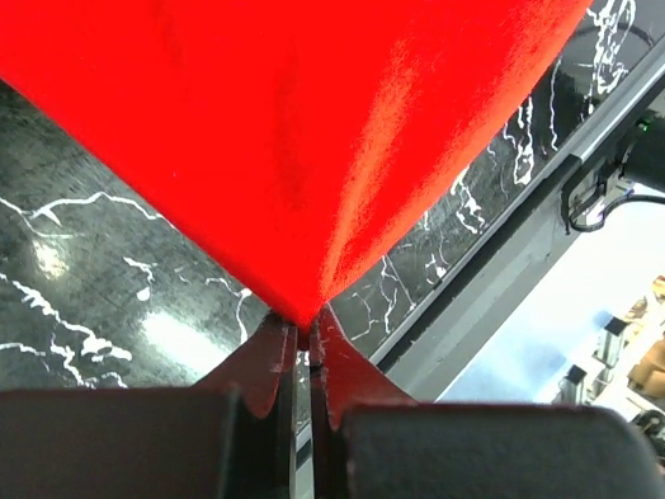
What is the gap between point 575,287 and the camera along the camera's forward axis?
0.629 m

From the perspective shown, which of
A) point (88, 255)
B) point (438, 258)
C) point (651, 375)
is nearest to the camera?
point (88, 255)

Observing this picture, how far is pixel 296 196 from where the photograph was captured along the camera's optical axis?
114mm

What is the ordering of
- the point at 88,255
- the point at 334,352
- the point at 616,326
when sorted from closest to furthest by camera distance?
1. the point at 334,352
2. the point at 88,255
3. the point at 616,326

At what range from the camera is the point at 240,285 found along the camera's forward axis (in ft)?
0.841

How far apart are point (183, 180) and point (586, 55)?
364 mm

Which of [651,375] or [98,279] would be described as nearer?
[98,279]

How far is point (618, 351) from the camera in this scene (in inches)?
35.36

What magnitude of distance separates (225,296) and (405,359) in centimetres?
21.6

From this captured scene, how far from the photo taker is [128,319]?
22.1cm

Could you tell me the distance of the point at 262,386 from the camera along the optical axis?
0.080 m

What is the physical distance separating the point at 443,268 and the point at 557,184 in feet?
0.483

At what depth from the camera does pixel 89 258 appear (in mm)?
194

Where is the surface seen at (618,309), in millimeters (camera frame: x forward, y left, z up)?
(856, -486, -101)

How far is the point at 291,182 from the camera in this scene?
0.376 feet

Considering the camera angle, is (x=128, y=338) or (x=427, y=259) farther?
(x=427, y=259)

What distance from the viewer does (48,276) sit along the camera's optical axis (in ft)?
0.614

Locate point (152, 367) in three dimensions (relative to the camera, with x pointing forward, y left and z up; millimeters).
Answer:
(245, 90, -59)

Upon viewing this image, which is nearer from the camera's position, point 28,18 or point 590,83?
point 28,18

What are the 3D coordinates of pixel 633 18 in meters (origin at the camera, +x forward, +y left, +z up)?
(0.389, -0.234, 0.180)

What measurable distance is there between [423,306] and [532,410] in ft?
1.220

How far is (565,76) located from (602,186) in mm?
157

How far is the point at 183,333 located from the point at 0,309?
3.36 inches
